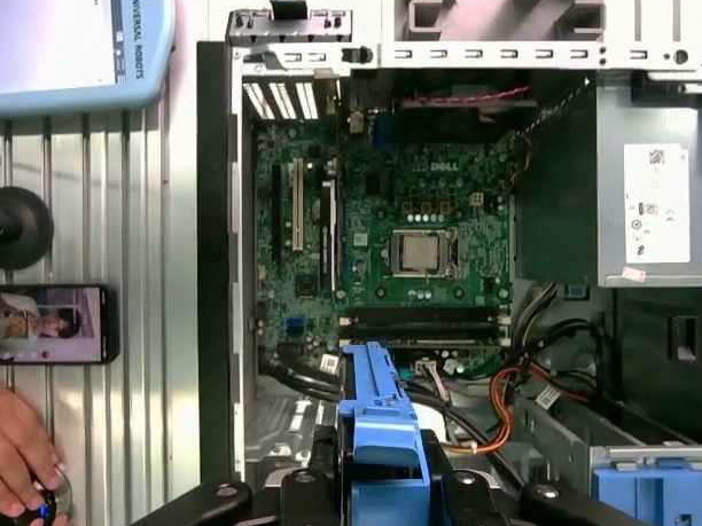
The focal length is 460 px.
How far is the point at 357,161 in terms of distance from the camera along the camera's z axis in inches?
17.14

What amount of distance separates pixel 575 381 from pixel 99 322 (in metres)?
0.47

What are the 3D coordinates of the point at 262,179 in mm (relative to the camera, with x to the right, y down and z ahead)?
(-85, -80, 433)

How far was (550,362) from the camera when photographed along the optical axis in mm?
441

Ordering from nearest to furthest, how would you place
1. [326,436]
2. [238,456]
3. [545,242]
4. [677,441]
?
[326,436], [238,456], [677,441], [545,242]

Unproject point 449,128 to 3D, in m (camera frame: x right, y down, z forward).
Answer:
(0.074, -0.102, 0.344)

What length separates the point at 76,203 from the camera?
0.45m

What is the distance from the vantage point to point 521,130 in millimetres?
423

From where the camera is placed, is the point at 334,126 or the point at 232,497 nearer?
the point at 232,497

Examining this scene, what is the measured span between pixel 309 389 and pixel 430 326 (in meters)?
0.13

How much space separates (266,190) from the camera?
0.43 meters

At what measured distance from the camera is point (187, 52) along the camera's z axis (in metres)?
0.45

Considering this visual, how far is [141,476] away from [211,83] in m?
0.39

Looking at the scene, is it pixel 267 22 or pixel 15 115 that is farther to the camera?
pixel 15 115

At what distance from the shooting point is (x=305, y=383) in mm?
371

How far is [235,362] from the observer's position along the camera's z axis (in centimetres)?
28.3

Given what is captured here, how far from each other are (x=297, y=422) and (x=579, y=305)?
294 mm

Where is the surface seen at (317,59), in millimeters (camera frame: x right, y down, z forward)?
(-21, -126, 280)

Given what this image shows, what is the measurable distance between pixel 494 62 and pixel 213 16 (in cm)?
31.0

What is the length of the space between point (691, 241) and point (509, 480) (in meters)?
0.21

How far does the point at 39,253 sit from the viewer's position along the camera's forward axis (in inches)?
17.62

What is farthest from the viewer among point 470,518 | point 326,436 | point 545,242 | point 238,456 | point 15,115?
point 15,115
